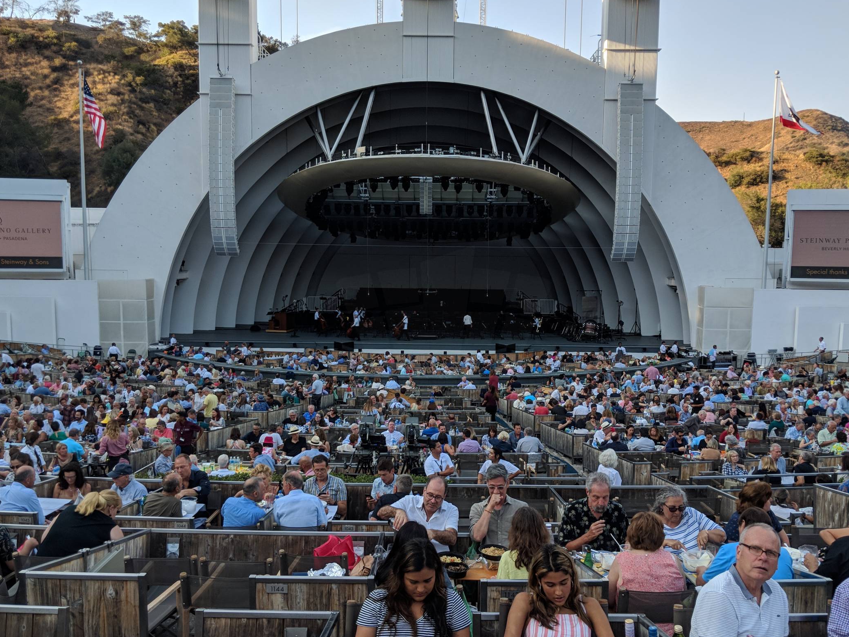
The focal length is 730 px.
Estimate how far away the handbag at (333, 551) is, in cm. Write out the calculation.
Endpoints: (314, 556), (358, 556)
Real span ≈ 30.1 cm
Span in pixels = 358 - 314 = 44 px
Depth = focal length · real span / span in pixels = 730 · 30.1 / 44 = 499.4 cm
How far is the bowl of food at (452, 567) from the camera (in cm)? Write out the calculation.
Endpoints: (449, 552), (462, 578)
Real span ≈ 18.3 cm
Span in pixels = √((462 - 449)² + (578 - 552)²) = 29 px
Depth = focal length · real span / span in pixels = 730 · 18.3 / 29 = 460.7 cm
